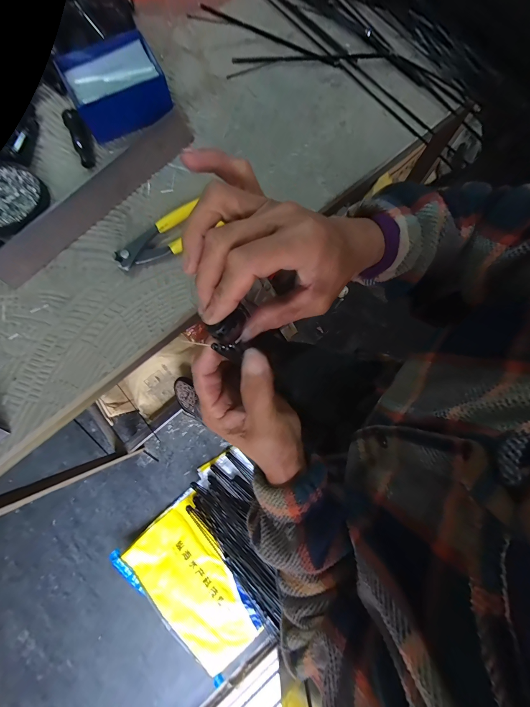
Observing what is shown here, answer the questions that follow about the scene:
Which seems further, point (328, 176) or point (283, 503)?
point (328, 176)

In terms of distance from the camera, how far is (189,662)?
3.253 feet

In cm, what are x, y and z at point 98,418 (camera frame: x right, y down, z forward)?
(-57.3, 22.4, 94.2)

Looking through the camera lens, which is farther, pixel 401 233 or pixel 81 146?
pixel 81 146

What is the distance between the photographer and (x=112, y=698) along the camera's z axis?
945 mm

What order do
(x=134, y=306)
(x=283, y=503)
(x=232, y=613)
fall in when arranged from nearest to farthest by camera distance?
(x=283, y=503) < (x=134, y=306) < (x=232, y=613)

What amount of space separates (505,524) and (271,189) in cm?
38.0

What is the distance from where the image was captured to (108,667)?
0.954m

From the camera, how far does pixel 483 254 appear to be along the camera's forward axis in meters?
0.241

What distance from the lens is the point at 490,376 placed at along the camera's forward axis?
21.3 cm

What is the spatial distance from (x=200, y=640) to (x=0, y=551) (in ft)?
2.650

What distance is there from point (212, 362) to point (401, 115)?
1.434 feet

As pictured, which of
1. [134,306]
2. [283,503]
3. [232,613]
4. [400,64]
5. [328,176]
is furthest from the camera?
[232,613]

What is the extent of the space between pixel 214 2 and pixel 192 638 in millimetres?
1624

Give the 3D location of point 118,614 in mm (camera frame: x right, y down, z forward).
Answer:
(-538, 956, 1003)

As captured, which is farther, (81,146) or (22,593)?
(22,593)

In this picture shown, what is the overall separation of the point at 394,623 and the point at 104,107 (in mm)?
550

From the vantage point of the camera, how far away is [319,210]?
1.137 ft

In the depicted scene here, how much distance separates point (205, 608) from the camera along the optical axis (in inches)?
38.60

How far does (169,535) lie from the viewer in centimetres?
101.8

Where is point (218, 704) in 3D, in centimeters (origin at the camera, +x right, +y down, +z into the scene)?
(-16.5, 124.0, 96.8)

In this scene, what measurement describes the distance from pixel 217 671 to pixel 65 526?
745 mm

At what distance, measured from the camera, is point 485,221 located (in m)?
0.246
